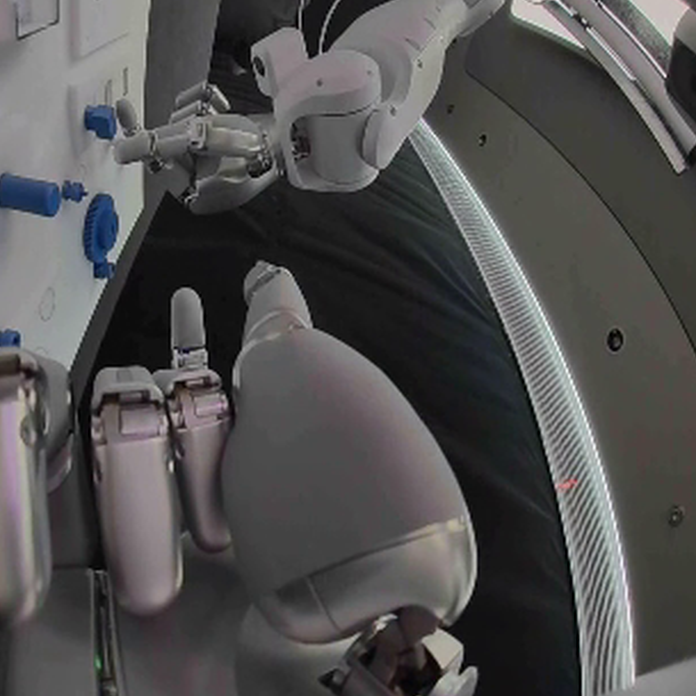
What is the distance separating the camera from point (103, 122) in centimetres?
16.0

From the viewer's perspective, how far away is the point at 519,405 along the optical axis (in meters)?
1.369

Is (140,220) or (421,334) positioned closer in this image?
(140,220)

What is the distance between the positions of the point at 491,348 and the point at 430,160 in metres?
1.596

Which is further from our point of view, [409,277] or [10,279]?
[409,277]

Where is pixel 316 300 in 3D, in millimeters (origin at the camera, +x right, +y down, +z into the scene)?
(-103, -126, 1003)

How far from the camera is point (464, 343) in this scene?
134.8 cm

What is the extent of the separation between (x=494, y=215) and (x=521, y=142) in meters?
0.428

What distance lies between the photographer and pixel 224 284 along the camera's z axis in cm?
85.1

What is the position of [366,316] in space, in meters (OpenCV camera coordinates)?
(0.066, -0.090, 1.102)

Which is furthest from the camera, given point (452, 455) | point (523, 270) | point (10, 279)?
point (523, 270)

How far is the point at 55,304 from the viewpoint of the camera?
179 millimetres

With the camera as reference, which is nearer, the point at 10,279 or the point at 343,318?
the point at 10,279

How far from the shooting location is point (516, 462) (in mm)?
1173

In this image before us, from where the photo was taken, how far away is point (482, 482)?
1026 millimetres

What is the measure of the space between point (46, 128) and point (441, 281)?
1.554 m

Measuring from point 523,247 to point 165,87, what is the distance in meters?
1.822

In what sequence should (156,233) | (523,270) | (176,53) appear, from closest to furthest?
(176,53)
(156,233)
(523,270)

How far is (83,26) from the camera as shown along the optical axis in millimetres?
111

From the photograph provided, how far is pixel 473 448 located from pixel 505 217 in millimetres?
1257

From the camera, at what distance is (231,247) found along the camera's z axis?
93.0 cm

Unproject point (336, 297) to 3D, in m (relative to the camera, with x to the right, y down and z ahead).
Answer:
(-0.038, -0.139, 1.069)

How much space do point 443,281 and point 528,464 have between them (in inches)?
30.60
